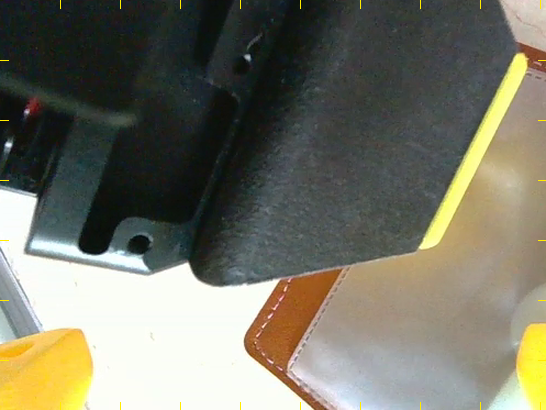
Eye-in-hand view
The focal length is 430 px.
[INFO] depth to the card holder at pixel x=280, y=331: 0.136 meters.
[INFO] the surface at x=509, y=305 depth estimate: 0.100 meters.
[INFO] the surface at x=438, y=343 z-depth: 0.109 meters.
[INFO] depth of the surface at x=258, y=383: 0.141 meters.
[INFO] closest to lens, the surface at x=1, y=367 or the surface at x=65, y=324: The surface at x=1, y=367.
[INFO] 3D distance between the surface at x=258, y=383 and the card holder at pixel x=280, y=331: 0.020 meters.
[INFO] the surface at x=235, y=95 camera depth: 0.054 meters.
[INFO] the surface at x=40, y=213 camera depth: 0.051 meters.
